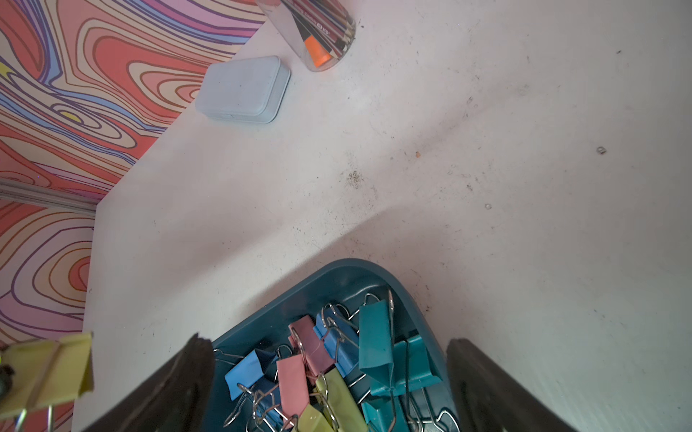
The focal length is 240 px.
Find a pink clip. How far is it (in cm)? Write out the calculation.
Position in the image: (289, 366)
Opposite edges: (279, 388), (307, 384)
Size in the image = sqrt((307 - 279)^2 + (388 - 384)^2) = 28 px
Real size: about 2.7 cm
Depth = focal length * real size / size in the image = 240 * 2.7 / 28 = 23.1 cm
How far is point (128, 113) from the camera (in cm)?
53.6
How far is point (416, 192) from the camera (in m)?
0.240
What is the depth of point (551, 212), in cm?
18.4
